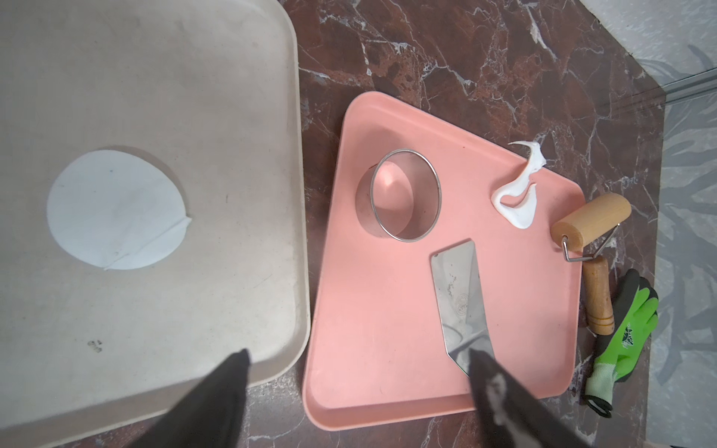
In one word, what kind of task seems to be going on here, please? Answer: Cooking
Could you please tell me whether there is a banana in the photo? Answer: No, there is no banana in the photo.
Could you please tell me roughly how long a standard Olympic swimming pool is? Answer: An Olympic swimming pool is 50 metres long.
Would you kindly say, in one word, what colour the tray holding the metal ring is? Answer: Pink
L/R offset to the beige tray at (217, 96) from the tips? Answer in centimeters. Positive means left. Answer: 9.9
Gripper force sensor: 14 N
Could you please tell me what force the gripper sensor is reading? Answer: 14 N
